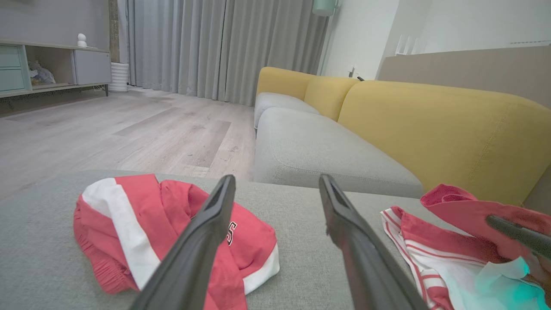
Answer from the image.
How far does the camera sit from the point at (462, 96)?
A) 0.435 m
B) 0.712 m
B
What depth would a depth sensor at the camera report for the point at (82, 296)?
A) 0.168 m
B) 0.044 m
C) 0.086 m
A
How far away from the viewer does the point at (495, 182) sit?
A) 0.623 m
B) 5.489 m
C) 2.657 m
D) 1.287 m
A
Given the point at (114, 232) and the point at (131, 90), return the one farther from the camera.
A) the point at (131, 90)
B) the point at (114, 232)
A
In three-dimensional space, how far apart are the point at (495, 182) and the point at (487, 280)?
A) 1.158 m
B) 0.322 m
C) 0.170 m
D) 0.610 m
D
